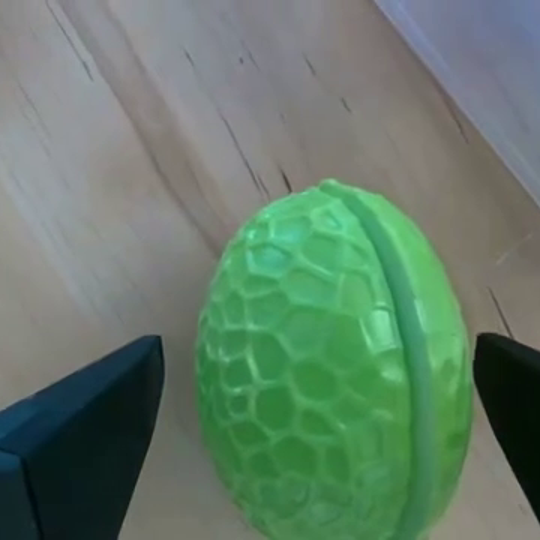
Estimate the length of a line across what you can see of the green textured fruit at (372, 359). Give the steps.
True span ≈ 4.7 cm
Edges: (197, 359), (471, 359)
Span in the image = 471 − 197 = 274 px
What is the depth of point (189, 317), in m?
0.115
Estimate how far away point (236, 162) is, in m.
0.114
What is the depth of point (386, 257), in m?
0.077
